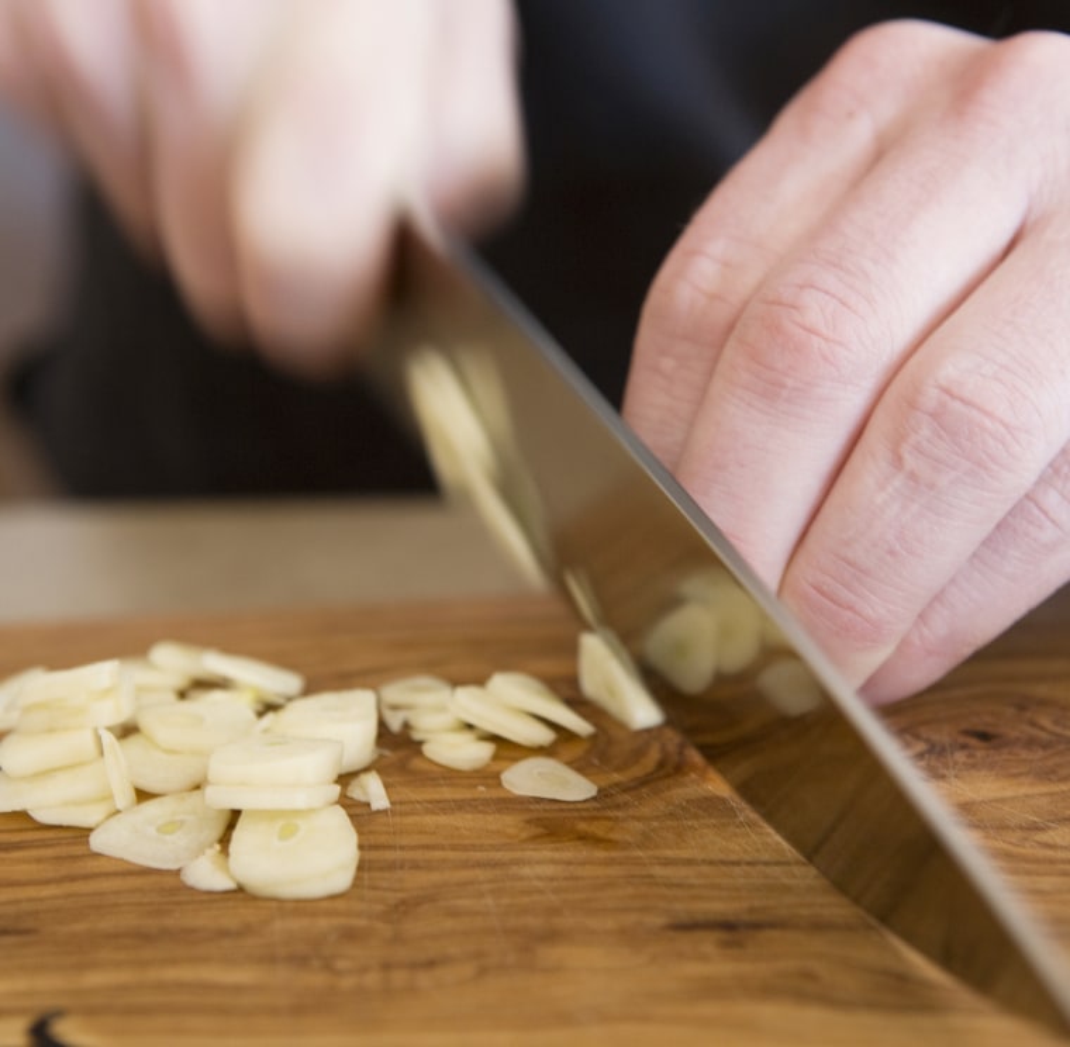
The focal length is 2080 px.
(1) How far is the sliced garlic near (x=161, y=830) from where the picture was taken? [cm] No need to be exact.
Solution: 29 cm.
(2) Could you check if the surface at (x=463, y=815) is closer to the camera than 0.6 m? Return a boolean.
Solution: True
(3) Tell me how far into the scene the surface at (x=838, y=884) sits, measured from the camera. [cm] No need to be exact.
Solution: 28 cm.
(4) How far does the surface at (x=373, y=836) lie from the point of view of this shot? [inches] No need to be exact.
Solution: 12 in.
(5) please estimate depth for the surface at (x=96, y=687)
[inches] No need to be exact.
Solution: 12 in.
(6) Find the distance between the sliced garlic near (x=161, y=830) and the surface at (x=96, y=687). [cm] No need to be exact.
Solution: 3 cm.
